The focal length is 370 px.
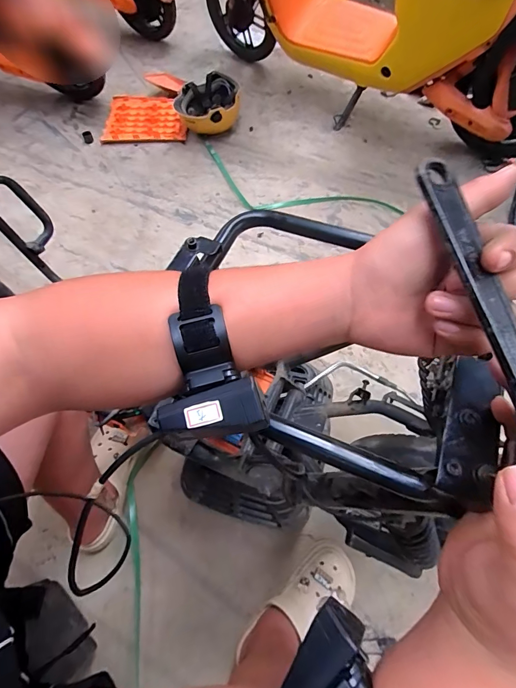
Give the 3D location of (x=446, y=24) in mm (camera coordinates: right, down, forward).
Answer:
(546, -934, 1032)

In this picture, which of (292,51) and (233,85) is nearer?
(233,85)

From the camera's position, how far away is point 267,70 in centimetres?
169.0

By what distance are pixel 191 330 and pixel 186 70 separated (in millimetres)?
1987

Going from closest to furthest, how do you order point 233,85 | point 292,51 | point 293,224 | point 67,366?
point 67,366 < point 293,224 < point 233,85 < point 292,51

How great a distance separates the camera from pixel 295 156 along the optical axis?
1372 mm

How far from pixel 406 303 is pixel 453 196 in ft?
0.220

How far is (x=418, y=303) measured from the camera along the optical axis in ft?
0.782

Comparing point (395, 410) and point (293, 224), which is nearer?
point (293, 224)

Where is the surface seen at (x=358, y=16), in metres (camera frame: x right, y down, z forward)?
(0.366, -1.215, 1.302)

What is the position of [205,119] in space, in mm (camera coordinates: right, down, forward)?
(-191, -811, 1279)

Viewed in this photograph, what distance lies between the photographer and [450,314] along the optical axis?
0.219 meters

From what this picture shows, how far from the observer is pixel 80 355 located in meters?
0.247

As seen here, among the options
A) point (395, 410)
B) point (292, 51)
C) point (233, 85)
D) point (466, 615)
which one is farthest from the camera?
point (292, 51)

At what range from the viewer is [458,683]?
0.205 meters

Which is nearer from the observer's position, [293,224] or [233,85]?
[293,224]

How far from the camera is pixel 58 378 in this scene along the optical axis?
0.254 metres

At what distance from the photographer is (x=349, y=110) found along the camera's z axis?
1.451 metres

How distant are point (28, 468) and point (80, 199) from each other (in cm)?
104.6

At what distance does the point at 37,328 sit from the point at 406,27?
145.9 centimetres

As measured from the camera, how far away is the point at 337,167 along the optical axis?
4.424ft

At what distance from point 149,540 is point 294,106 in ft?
5.246

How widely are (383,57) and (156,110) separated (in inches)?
33.69
